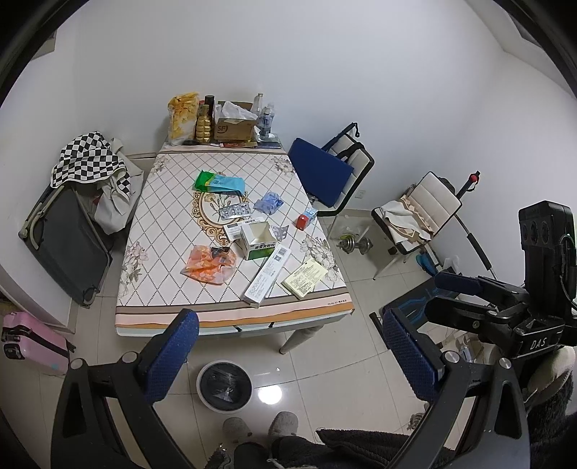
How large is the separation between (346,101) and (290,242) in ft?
3.50

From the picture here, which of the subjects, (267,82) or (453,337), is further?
(453,337)

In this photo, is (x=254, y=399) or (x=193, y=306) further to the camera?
(x=254, y=399)

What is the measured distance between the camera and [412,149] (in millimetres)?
1578

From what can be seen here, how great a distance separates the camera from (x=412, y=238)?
1.44 m

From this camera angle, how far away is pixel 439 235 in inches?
77.67

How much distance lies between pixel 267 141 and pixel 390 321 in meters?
1.27

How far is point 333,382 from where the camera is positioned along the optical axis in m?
1.12

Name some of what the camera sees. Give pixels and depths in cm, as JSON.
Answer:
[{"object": "long white carton", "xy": [268, 275], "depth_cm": 59.9}, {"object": "worktop", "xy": [173, 224], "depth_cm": 66.7}, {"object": "counter", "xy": [230, 314], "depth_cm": 53.7}, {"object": "black-lined bin", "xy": [224, 386], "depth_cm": 92.2}, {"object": "crinkly plastic wrapper", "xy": [208, 266], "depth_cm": 55.5}]

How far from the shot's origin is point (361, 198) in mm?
2005

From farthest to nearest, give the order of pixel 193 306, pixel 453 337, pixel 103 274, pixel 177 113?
pixel 453 337 → pixel 103 274 → pixel 177 113 → pixel 193 306

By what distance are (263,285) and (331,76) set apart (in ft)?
4.01

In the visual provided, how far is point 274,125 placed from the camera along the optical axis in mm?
1239

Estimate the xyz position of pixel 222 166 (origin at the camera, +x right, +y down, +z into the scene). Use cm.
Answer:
(-31.4, -35.9, 93.2)

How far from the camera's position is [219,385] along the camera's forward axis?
2.990 ft

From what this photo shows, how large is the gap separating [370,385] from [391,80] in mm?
1992

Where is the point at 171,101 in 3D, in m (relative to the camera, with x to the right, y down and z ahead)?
(-0.585, -0.706, 0.794)

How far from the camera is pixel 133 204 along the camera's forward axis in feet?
3.24
